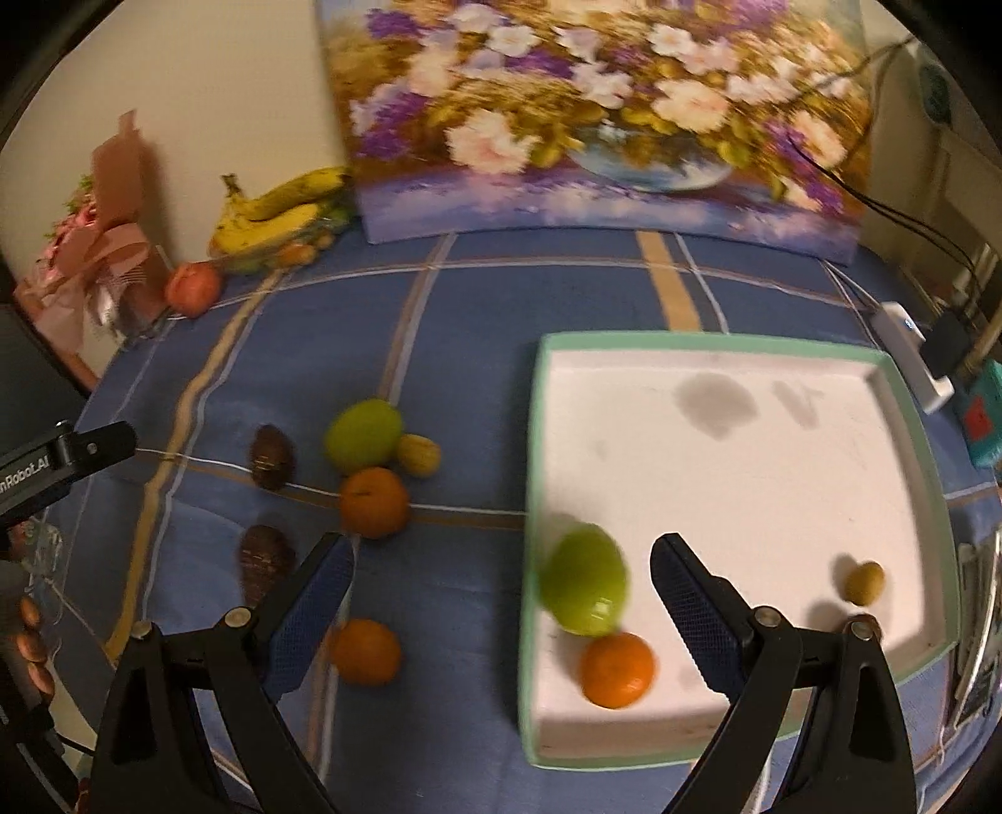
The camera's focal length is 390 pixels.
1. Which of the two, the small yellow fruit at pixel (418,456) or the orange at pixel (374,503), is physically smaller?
The small yellow fruit
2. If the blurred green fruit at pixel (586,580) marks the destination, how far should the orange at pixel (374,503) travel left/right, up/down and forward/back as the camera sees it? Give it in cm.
Right by 9.9 cm, down by 2.4 cm, back by 4.0 cm
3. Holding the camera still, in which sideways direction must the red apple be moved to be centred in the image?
Right
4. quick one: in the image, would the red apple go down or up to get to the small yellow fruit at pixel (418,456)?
Down
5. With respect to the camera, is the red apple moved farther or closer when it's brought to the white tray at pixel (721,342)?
Closer
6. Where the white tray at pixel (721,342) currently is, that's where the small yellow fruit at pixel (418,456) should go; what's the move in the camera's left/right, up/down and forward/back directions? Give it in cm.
Right by 18.8 cm, up by 7.1 cm, forward by 0.1 cm
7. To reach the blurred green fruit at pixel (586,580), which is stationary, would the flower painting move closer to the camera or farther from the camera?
Closer
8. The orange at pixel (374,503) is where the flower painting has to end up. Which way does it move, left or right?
Left
